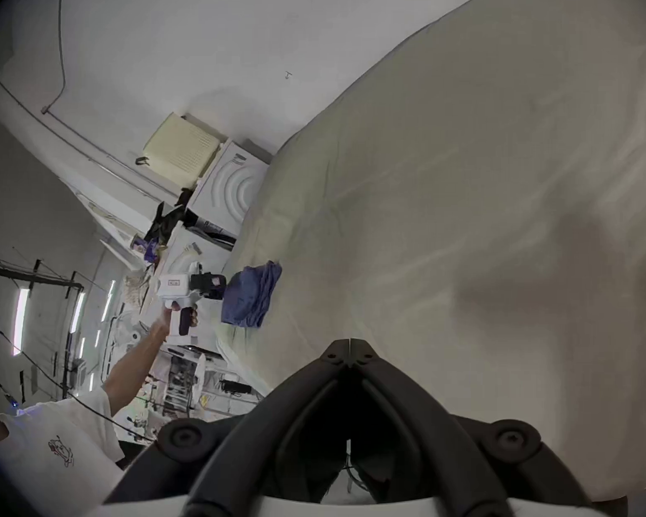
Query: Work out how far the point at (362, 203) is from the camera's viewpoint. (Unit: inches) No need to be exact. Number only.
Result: 14
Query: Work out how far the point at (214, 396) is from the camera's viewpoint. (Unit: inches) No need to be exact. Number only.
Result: 51
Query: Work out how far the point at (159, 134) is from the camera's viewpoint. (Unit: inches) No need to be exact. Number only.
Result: 47
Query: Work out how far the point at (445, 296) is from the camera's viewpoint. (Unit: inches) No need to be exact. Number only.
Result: 8
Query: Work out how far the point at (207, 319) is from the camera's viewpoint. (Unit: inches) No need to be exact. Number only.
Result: 44
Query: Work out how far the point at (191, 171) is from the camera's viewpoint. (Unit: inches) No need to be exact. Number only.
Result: 52
